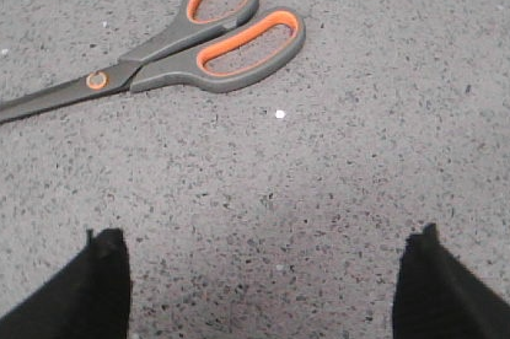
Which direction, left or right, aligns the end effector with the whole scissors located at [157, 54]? left
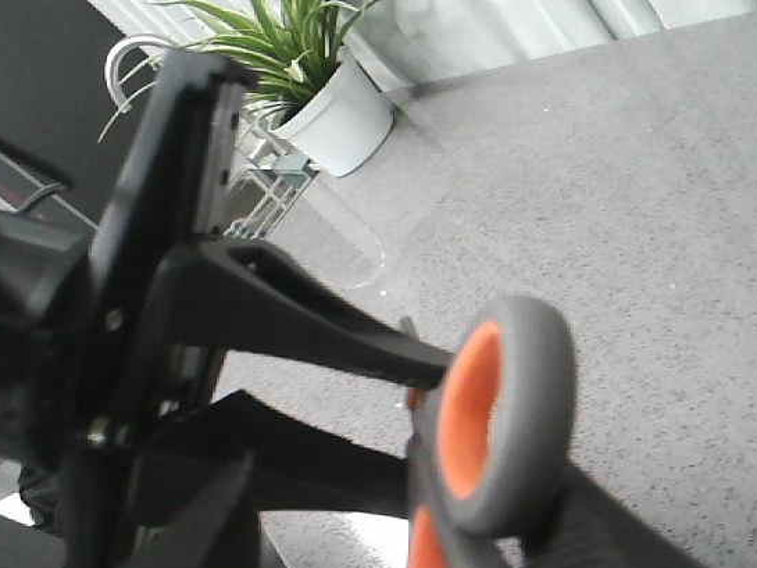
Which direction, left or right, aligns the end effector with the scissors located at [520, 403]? right
